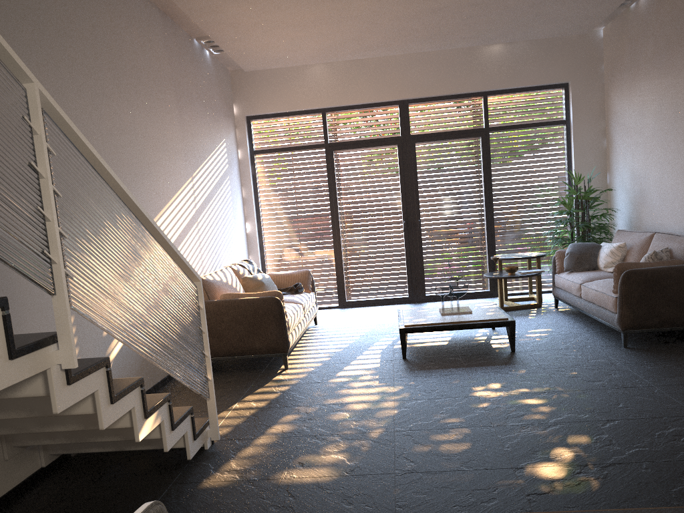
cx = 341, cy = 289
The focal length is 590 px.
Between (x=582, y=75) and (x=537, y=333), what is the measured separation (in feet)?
13.5

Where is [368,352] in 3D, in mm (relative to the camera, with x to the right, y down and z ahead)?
(261, 626, 5852)

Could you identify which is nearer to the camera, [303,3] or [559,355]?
[559,355]

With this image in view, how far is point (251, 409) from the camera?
435cm

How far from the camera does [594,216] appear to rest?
7.70 m

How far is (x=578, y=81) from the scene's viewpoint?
806 centimetres

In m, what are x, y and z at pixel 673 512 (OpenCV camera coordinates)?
(0.65, 0.44, 1.17)

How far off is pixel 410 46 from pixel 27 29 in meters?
5.03

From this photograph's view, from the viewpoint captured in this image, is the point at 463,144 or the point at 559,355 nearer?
the point at 559,355

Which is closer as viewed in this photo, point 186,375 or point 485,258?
point 186,375

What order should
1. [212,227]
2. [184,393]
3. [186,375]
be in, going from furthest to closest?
[212,227], [184,393], [186,375]

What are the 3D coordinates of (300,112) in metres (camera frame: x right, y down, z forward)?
(-0.60, -2.54, 8.51)

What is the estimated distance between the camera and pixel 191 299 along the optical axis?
3.40 metres

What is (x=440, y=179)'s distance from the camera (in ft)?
28.0

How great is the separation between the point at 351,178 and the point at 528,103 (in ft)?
8.83

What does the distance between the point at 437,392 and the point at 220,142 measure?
480cm

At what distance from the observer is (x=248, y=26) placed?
20.5ft

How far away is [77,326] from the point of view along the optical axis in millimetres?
3938

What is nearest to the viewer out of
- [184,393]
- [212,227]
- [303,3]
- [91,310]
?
[91,310]

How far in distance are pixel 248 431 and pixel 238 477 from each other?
708mm

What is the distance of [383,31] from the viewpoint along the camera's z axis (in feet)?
22.4

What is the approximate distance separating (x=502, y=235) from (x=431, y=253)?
3.46 feet

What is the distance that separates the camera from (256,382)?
5096 mm
